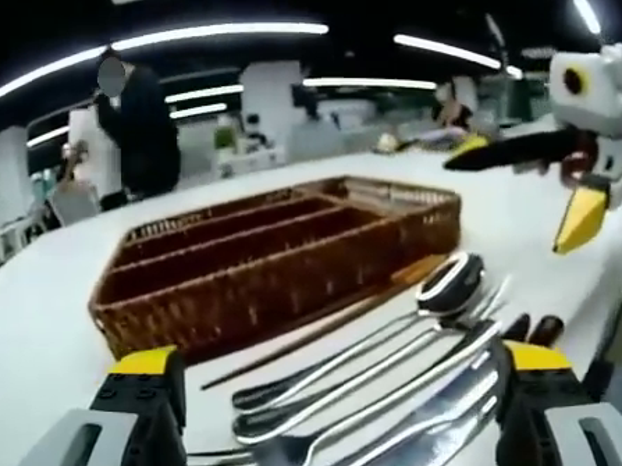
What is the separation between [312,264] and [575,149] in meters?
0.262

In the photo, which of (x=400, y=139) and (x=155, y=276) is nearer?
(x=155, y=276)

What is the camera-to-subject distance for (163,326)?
0.173 m

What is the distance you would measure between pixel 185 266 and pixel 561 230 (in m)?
0.289

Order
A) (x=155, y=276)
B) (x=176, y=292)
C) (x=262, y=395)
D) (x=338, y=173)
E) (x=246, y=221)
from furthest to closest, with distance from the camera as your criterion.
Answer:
(x=338, y=173), (x=246, y=221), (x=155, y=276), (x=176, y=292), (x=262, y=395)

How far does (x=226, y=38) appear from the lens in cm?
305.5

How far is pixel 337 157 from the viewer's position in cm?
130.9

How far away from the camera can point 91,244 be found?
0.530m

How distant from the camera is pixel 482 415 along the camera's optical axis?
10.5 centimetres

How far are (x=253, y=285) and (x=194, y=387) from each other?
81 mm

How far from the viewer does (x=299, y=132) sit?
2.882 m

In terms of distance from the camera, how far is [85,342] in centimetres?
19.7

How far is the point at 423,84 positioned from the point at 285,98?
195.1cm

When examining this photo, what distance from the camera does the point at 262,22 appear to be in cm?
284.1

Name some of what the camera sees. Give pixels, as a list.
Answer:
- white tabletop (7,342)

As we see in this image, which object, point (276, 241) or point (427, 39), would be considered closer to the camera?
point (276, 241)

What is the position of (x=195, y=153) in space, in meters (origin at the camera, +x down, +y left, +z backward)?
(-0.660, 0.980, -2.294)

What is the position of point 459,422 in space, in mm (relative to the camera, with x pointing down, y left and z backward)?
(90, -69, -105)
